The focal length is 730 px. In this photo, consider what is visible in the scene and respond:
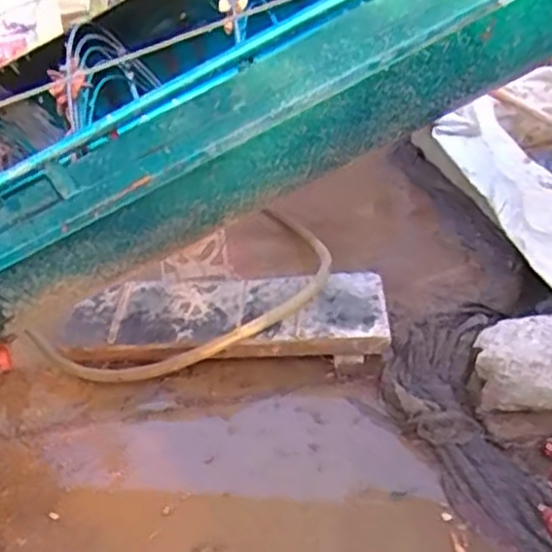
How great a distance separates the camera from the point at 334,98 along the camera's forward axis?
1.22 metres

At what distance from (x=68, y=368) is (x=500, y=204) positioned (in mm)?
1315

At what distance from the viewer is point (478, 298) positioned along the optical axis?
6.964 ft

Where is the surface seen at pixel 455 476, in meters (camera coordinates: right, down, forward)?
(0.374, 0.420, 1.520)

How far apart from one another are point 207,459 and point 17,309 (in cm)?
59.1

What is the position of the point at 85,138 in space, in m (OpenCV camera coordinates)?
(-0.304, -0.218, 1.159)

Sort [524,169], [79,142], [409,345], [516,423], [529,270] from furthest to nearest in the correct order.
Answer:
[524,169], [529,270], [409,345], [516,423], [79,142]

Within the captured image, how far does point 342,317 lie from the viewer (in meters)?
1.88

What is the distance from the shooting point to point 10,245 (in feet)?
3.92

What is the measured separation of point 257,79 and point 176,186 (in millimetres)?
218

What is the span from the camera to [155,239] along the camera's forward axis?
1.31 meters

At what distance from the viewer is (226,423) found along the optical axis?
1745 millimetres

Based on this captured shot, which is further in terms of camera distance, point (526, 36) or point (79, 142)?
point (526, 36)

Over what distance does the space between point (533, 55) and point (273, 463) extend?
3.261ft

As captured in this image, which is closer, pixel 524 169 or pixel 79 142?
pixel 79 142

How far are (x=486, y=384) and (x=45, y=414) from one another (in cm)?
107.0

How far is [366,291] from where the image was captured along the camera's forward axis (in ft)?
6.55

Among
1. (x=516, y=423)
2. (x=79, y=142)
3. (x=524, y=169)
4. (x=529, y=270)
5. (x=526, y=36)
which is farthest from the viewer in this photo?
(x=524, y=169)

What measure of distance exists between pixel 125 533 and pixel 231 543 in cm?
22.2

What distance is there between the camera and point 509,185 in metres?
2.14

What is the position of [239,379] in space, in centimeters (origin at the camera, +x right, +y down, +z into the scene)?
(-9.5, 27.0, 188.9)

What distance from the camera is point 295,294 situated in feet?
6.59

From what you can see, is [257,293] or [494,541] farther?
[257,293]
